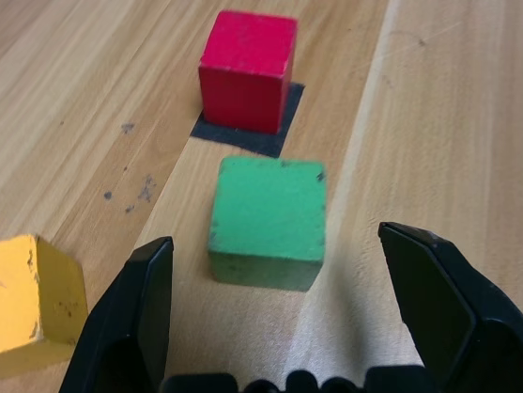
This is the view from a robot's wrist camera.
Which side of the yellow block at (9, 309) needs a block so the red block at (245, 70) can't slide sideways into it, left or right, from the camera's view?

Right.

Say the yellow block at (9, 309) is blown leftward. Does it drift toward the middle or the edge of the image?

The edge.

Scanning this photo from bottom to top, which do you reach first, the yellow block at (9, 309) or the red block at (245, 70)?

The yellow block.

